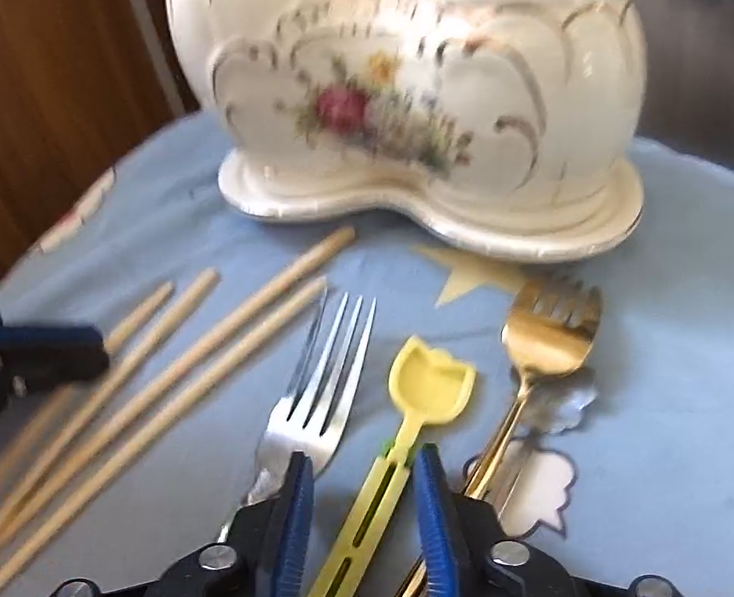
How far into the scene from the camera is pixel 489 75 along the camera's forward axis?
0.114 m

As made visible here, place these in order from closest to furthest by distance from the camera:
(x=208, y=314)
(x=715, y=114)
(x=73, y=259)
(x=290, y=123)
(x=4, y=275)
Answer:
(x=290, y=123), (x=208, y=314), (x=73, y=259), (x=715, y=114), (x=4, y=275)

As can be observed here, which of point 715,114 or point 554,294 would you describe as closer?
point 554,294

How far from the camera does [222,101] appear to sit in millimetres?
157

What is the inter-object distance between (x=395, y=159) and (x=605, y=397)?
0.106 meters

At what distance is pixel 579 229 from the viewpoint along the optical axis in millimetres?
150

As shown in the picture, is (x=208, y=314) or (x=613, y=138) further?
(x=208, y=314)

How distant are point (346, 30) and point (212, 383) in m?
0.123

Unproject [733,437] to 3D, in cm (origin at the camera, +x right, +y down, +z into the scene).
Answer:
(11.4, 3.9, 11.2)

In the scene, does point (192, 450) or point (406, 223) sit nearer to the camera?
point (192, 450)

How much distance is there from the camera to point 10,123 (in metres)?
0.347

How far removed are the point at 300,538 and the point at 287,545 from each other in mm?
11

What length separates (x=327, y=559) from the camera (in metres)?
0.108

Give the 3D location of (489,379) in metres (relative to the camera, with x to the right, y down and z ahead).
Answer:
(0.038, 0.025, 0.144)

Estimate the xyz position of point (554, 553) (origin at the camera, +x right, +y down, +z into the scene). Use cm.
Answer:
(4.8, 6.4, 10.4)

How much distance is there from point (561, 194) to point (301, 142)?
0.092 meters

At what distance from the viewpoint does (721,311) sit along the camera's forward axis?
144 mm

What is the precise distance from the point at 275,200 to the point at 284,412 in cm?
9.0

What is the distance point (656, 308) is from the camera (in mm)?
151

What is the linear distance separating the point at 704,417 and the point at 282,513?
0.126 m

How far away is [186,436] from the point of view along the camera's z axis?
0.475 ft

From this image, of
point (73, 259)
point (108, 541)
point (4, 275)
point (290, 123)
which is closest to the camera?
point (108, 541)

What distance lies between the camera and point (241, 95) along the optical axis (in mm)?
152
